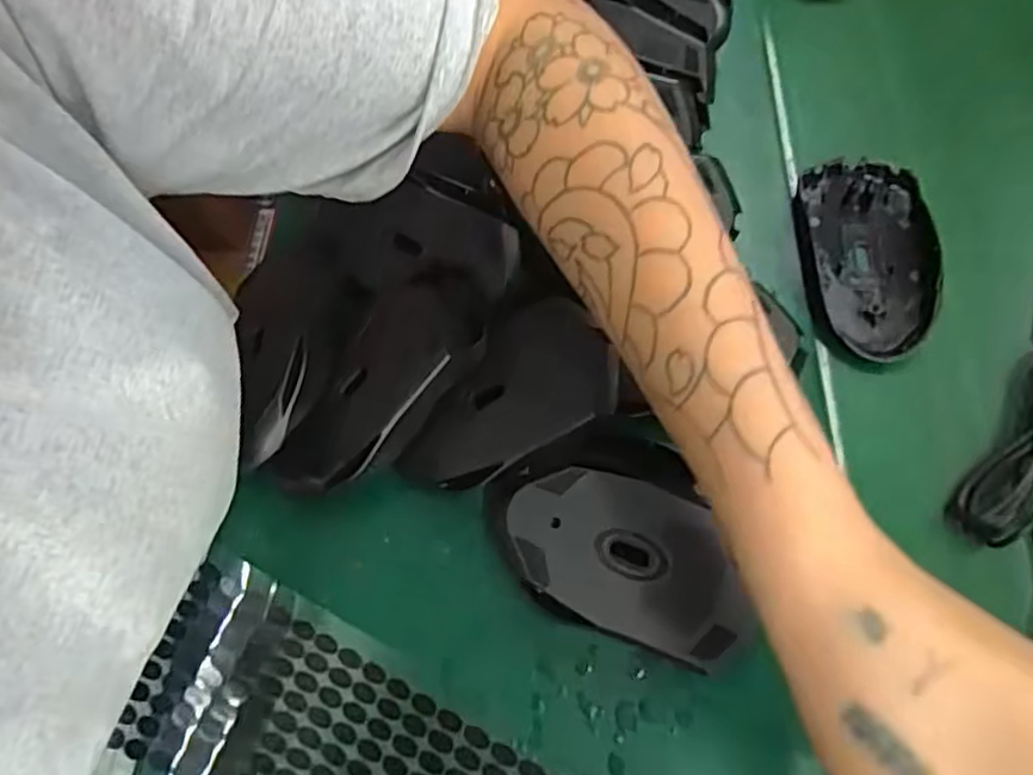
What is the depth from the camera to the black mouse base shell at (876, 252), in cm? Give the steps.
Opposite edges: (866, 161), (867, 367)
Real span across the line of sight ≈ 10.6 cm
Apparent span = √((867 − 866)² + (367 − 161)²) = 206 px
Focal length ≈ 740 px
Depth = focal length × real span ÷ apparent span = 740 × 10.6 ÷ 206 = 38.1 cm
